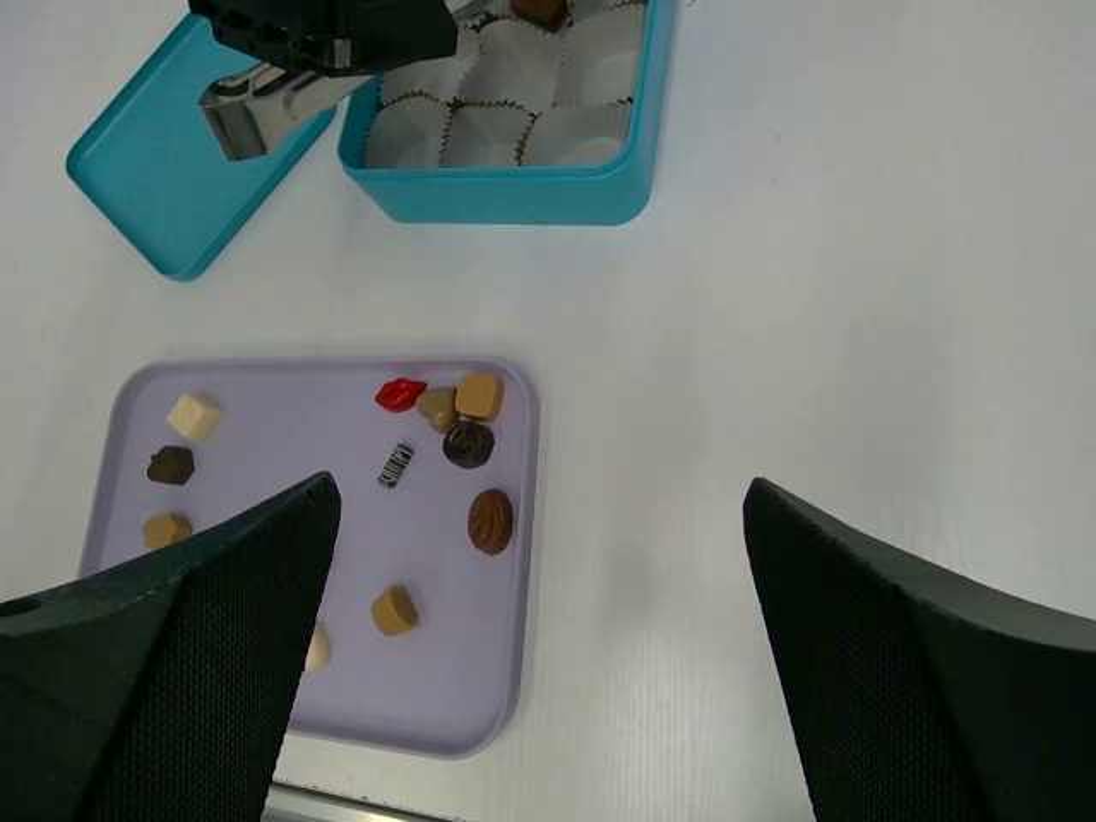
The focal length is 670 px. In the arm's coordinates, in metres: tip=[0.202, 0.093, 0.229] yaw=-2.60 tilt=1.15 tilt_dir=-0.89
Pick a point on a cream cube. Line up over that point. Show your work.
Cream cube: pixel (196, 415)
Where the gripper would land: (666, 545)
Offset right in the picture ≈ -0.300 m
Offset up in the picture ≈ 0.084 m
Picture right, in the arm's axes = (cos(yaw), sin(yaw)) = (cos(-2.60), sin(-2.60)) = (-0.857, -0.516)
Picture up, in the arm's axes = (-sin(yaw), cos(yaw)) = (0.516, -0.857)
Move = offset right * picture right + offset up * picture up = -0.300 * (-0.857, -0.516) + 0.084 * (0.516, -0.857) = (0.300, 0.083) m
Target = tip + move = (0.202, 0.093) + (0.300, 0.083) = (0.502, 0.176) m
Distance to move = sqrt(0.300^2 + 0.083^2) = 0.311 m
Lined up before the move (within 0.02 m)? 0.311 >= 0.02, so no
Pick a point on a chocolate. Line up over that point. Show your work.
Chocolate: pixel (470, 440)
Where the gripper would land: (666, 545)
Offset right in the picture ≈ -0.106 m
Offset up in the picture ≈ 0.058 m
Picture right, in the arm's axes = (cos(yaw), sin(yaw)) = (cos(-2.60), sin(-2.60)) = (-0.857, -0.516)
Picture up, in the arm's axes = (-sin(yaw), cos(yaw)) = (0.516, -0.857)
Move = offset right * picture right + offset up * picture up = -0.106 * (-0.857, -0.516) + 0.058 * (0.516, -0.857) = (0.121, 0.005) m
Target = tip + move = (0.202, 0.093) + (0.121, 0.005) = (0.323, 0.098) m
Distance to move = sqrt(0.121^2 + 0.005^2) = 0.121 m
Lined up before the move (within 0.02 m)? 0.121 >= 0.02, so no
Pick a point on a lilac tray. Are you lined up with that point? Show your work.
Lilac tray: pixel (432, 692)
Where the gripper would land: (666, 545)
Offset right in the picture ≈ -0.130 m
Offset up in the picture ≈ -0.079 m
Picture right, in the arm's axes = (cos(yaw), sin(yaw)) = (cos(-2.60), sin(-2.60)) = (-0.857, -0.516)
Picture up, in the arm's axes = (-sin(yaw), cos(yaw)) = (0.516, -0.857)
Move = offset right * picture right + offset up * picture up = -0.130 * (-0.857, -0.516) + (-0.079) * (0.516, -0.857) = (0.071, 0.135) m
Target = tip + move = (0.202, 0.093) + (0.071, 0.135) = (0.273, 0.228) m
Distance to move = sqrt(0.071^2 + 0.135^2) = 0.153 m
Lined up (within 0.02 m)? 0.153 >= 0.02, so no
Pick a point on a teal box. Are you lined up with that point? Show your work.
Teal box: pixel (610, 192)
Where the gripper would land: (666, 545)
Offset right in the picture ≈ -0.020 m
Offset up in the picture ≈ 0.190 m
Picture right, in the arm's axes = (cos(yaw), sin(yaw)) = (cos(-2.60), sin(-2.60)) = (-0.857, -0.516)
Picture up, in the arm's axes = (-sin(yaw), cos(yaw)) = (0.516, -0.857)
Move = offset right * picture right + offset up * picture up = -0.020 * (-0.857, -0.516) + 0.190 * (0.516, -0.857) = (0.115, -0.153) m
Target = tip + move = (0.202, 0.093) + (0.115, -0.153) = (0.317, -0.060) m
Distance to move = sqrt(0.115^2 + (-0.153)^2) = 0.191 m
Lined up (within 0.02 m)? 0.191 >= 0.02, so no
